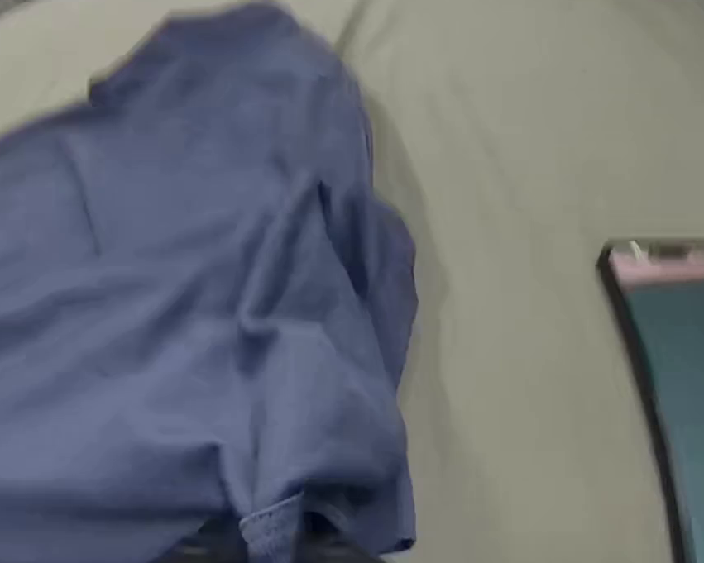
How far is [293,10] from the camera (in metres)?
0.43

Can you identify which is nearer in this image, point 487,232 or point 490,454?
point 490,454

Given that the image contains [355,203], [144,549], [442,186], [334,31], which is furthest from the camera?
[334,31]

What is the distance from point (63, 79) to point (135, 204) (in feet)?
1.04

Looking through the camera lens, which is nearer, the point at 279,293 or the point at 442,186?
the point at 279,293

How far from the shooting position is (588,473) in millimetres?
155

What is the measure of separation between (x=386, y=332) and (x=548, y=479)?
8.3cm

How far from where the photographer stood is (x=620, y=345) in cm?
18.7

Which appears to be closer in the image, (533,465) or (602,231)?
(533,465)

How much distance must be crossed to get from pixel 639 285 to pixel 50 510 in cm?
25.8

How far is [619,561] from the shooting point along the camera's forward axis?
131 mm

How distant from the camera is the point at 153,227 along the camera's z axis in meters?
0.21

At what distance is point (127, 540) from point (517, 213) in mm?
224

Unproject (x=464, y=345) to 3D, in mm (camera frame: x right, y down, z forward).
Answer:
(47, 26, 191)

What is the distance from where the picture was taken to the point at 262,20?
13.12 inches

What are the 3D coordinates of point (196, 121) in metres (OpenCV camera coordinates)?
(-0.091, -0.099, 0.266)

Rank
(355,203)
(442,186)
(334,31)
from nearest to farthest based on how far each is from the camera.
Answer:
(355,203) < (442,186) < (334,31)

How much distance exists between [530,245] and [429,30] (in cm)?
24.7

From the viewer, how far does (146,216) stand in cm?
21.6

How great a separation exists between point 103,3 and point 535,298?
0.75 meters

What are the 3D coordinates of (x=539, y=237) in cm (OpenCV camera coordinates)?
(9.3, -2.2, 22.4)

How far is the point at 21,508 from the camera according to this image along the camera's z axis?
4.81 inches

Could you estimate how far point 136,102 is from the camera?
0.983ft
